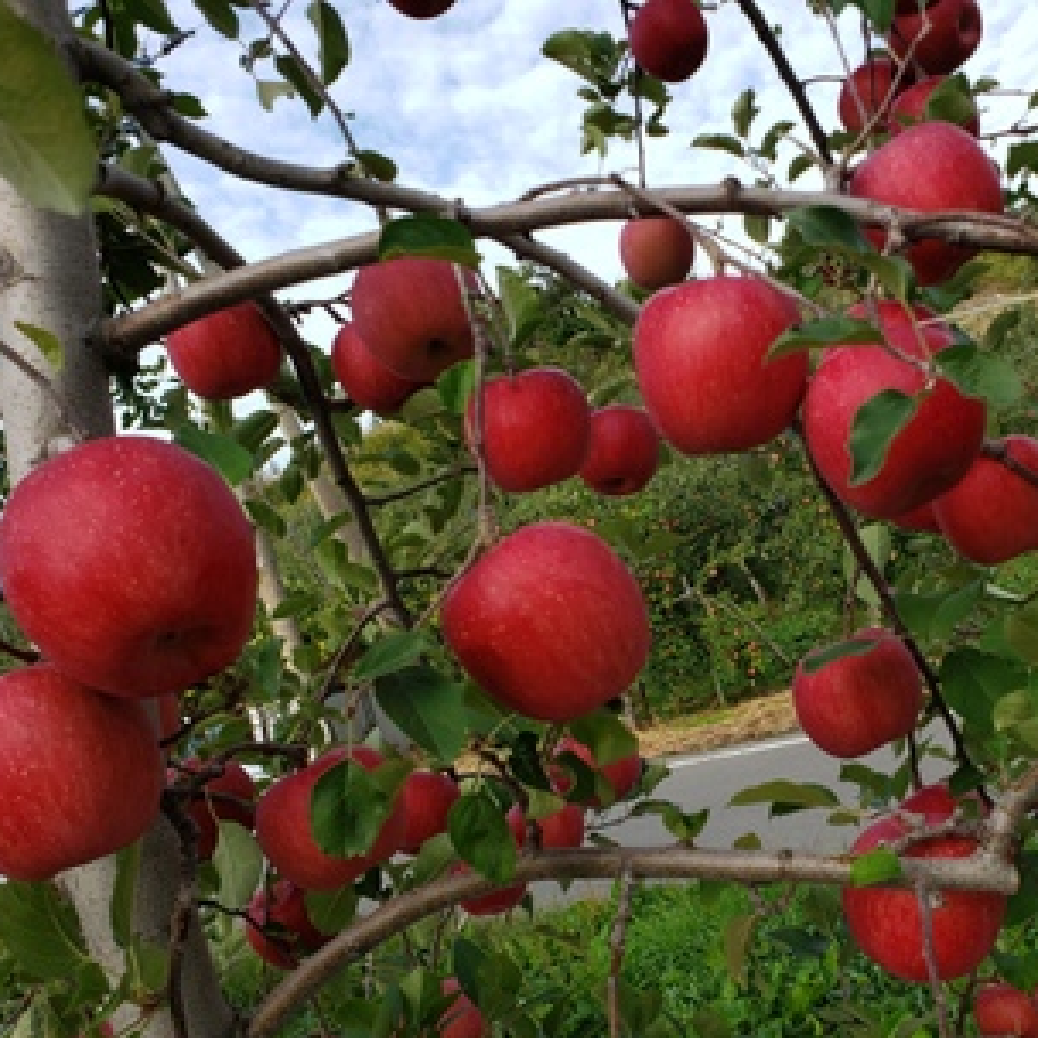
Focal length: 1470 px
The red apple at (128, 565) is at a depth of 49.9 cm.
Measured from the camera, the closer of point (39, 742) and point (961, 517) is point (39, 742).
Looking through the camera, point (534, 582) is about 56.2 cm away.
Relative to the camera, point (530, 612) sits at a depth of 55.9 cm.
